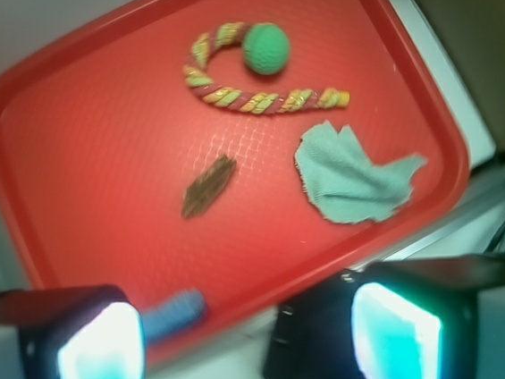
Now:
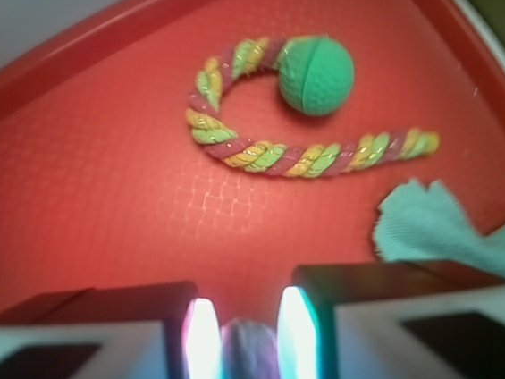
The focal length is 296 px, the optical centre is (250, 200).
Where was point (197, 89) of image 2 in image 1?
[191, 52]
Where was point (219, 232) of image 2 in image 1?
[197, 143]
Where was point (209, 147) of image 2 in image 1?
[194, 89]
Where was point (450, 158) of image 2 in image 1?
[362, 112]
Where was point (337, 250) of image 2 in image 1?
[270, 162]
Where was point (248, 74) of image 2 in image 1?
[226, 45]
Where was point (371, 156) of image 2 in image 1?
[297, 103]
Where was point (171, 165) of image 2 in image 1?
[172, 100]
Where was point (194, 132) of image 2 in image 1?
[186, 79]
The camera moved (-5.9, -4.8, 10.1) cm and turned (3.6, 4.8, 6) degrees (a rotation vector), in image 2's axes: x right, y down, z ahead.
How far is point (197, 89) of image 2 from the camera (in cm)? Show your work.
Same point in image 1: (191, 52)
Lens distortion: small
Without the rotation = (191, 52) rotated by (-3.6, -4.8, -6) degrees = (153, 80)
Parallax in x = 153 − 197 = -44 px
Pixels from centre = 153 − 250 = -97 px
Depth = (focal length × move right − pixels from centre × move ahead) ÷ parallax = (296 × (-5.9) − (-97) × 10.1) ÷ (-44) = (-1746.4 − (-979.7)) ÷ (-44) = -766.7 ÷ (-44) = 17.4 cm
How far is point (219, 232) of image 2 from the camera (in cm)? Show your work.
Same point in image 1: (197, 143)
Lens distortion: small
Without the rotation = (197, 143) rotated by (-3.6, -4.8, -6) degrees = (167, 168)
Parallax in y = 168 − 232 = -64 px
Pixels from centre = 168 − 200 = -32 px
Depth = (focal length × move down − pixels from centre × move ahead) ÷ parallax = (296 × (-4.8) − (-32) × 10.1) ÷ (-64) = (-1420.8 − (-323.2)) ÷ (-64) = -1097.6 ÷ (-64) = 17.1 cm
